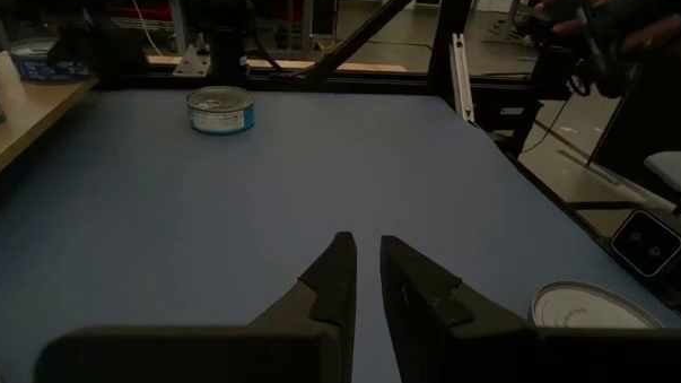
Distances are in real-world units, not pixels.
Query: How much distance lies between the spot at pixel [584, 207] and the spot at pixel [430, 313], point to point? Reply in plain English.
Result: Straight line: 88.4 inches.
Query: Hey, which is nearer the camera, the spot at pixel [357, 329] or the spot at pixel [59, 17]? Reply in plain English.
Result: Should be the spot at pixel [357, 329].
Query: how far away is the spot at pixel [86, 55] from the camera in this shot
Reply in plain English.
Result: Somewhere near 13.4 inches.
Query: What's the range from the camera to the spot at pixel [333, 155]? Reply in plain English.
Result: 17.1 inches.
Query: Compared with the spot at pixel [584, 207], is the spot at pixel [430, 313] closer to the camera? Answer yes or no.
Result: yes
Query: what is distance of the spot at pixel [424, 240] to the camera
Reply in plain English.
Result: Approximately 12.8 inches.
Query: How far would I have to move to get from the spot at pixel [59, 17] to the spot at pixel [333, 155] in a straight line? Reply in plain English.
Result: Around 11.7 inches.
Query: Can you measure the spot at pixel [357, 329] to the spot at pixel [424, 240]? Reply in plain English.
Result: Best guess: 4.5 inches.
